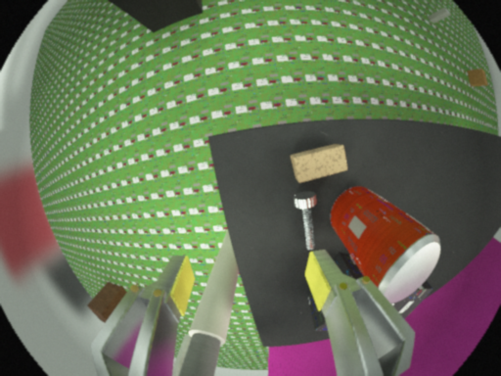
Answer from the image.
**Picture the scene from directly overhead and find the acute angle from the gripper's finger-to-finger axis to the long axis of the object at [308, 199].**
about 77°

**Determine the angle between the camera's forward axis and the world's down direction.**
about 17°

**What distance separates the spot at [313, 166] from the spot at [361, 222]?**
about 68 millimetres

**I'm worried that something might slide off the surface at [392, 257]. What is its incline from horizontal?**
about 89°

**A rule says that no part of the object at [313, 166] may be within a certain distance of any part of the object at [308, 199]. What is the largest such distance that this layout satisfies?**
about 18 millimetres

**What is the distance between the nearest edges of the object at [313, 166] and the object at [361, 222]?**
about 29 millimetres

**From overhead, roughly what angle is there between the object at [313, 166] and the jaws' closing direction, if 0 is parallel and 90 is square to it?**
about 15°

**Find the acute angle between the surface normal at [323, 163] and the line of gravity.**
about 0°

